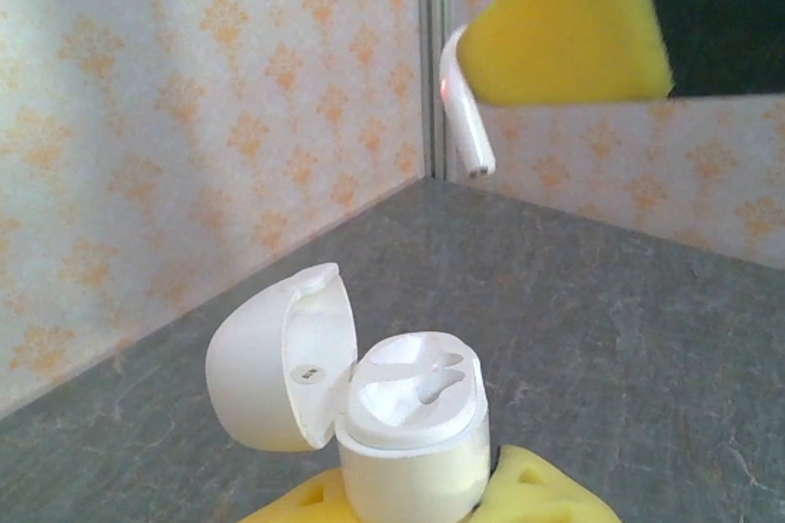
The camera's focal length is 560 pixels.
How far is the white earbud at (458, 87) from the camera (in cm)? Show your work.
Real size ≈ 3.0 cm
Opposite edges: (448, 38), (478, 176)
Size in pixels = sqrt((478 - 448)^2 + (176 - 38)^2) = 141 px
Depth = focal length * real size / size in pixels = 560 * 3.0 / 141 = 11.9 cm
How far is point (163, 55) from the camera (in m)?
0.551
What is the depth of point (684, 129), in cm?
70.2
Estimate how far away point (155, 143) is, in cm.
57.1
